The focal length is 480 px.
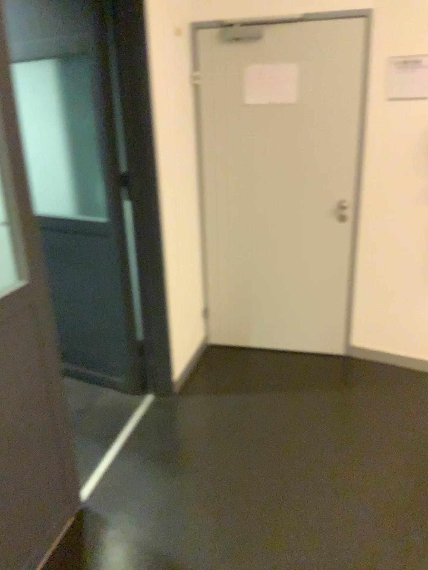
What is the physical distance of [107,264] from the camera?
2.57 meters

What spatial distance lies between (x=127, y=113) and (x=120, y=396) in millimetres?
1560

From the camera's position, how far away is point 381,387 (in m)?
2.80

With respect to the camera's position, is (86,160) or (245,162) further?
(245,162)

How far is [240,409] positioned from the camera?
105 inches

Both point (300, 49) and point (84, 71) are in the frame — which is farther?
point (300, 49)

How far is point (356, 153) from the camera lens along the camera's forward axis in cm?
277

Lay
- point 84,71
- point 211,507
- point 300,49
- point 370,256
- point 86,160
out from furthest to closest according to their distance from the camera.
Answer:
point 370,256 → point 300,49 → point 86,160 → point 84,71 → point 211,507

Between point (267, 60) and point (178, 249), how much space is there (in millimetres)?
1199

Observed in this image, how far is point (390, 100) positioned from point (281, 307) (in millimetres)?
1391

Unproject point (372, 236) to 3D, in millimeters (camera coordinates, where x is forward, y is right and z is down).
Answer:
(2875, 945, -254)

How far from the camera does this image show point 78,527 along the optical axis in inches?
76.7

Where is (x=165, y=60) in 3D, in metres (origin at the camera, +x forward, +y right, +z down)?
(2.67, -0.26, -1.20)

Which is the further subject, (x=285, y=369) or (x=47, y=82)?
(x=285, y=369)

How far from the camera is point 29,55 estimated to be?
2389mm

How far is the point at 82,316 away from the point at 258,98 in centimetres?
161

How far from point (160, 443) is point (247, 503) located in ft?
1.88

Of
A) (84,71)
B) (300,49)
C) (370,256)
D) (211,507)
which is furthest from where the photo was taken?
(370,256)

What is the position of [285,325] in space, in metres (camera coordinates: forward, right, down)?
(3.24, 0.48, 0.31)

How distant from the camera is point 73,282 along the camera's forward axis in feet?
8.96

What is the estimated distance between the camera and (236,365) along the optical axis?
3.13m

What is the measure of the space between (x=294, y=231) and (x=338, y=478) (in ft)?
4.82

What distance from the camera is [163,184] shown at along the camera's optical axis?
2.75m
